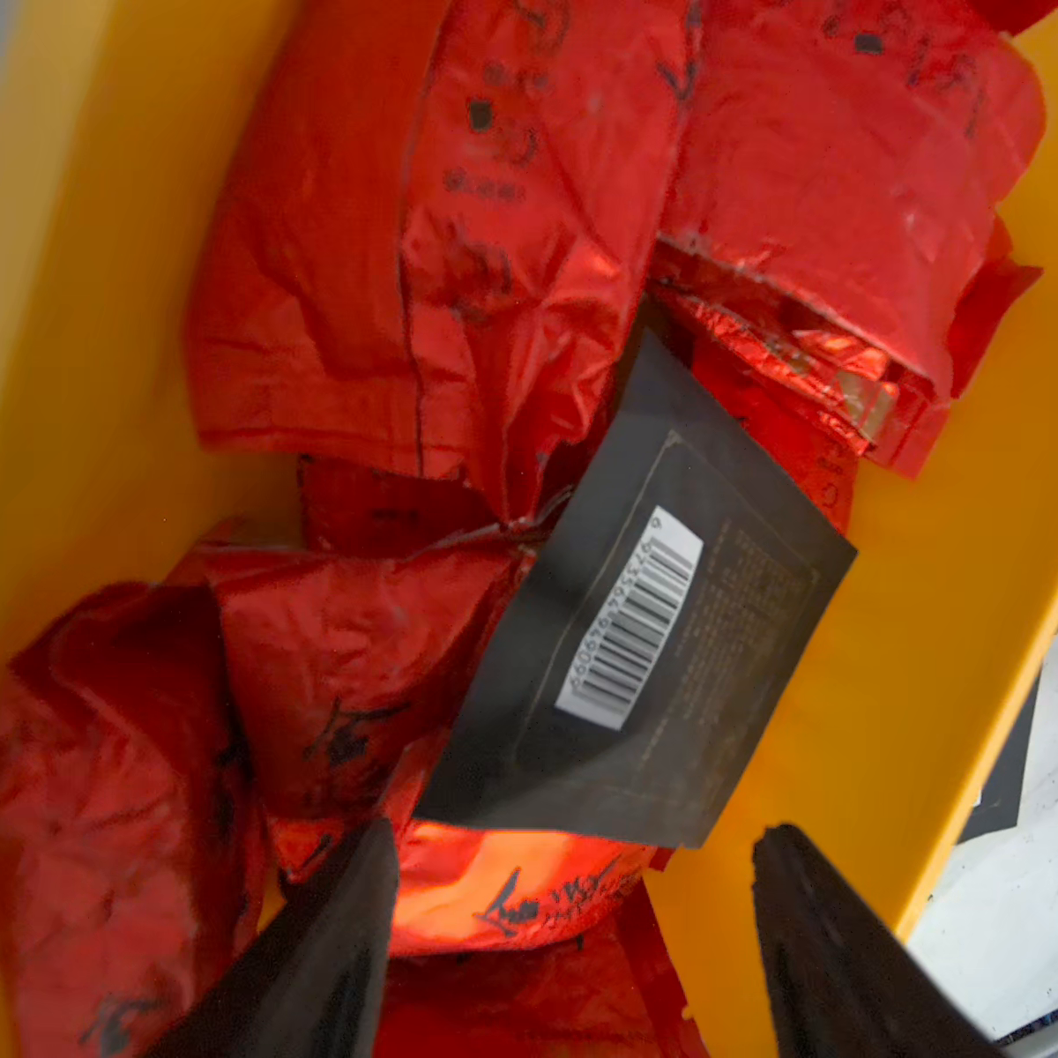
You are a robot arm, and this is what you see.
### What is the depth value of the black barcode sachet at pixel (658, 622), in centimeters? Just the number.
10.2

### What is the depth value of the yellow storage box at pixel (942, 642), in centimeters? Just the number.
12.5

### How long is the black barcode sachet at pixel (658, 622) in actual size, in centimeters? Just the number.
3.4

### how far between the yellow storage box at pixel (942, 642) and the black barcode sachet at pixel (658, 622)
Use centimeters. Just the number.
6.8

